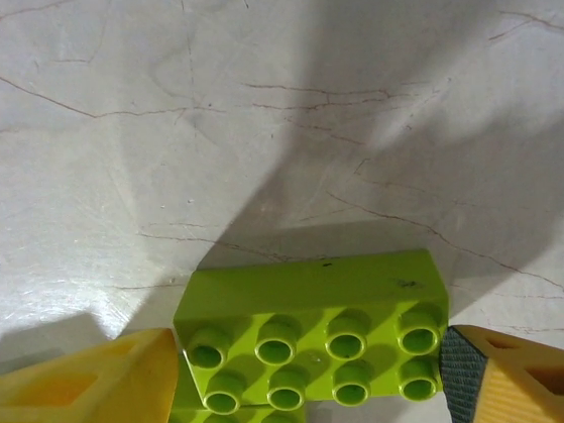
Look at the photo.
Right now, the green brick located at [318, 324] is 7 mm from the gripper tips.
